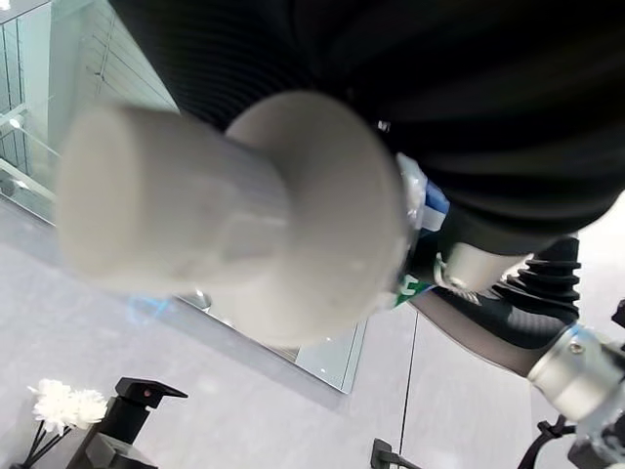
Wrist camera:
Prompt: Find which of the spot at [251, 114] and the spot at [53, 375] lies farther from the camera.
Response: the spot at [53, 375]

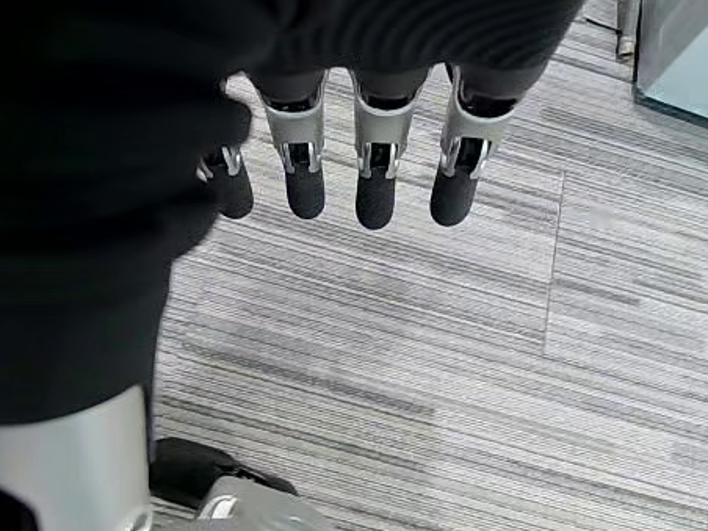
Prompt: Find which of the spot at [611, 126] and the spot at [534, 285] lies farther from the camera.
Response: the spot at [611, 126]

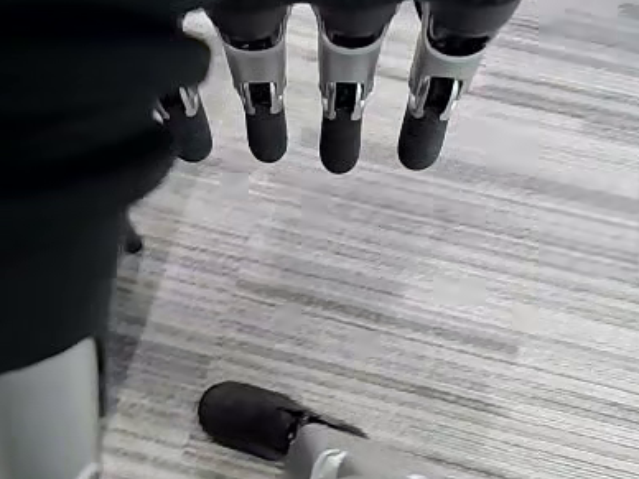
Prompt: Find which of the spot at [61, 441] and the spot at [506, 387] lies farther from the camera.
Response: the spot at [506, 387]

